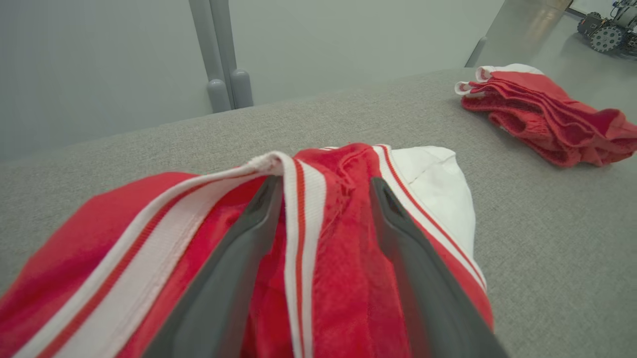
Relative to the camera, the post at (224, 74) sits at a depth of 503 millimetres.
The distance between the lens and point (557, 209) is 198 millimetres.
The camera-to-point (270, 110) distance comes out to 260 millimetres.
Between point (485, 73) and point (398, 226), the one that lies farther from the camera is point (485, 73).
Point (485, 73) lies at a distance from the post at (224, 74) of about 459 millimetres.
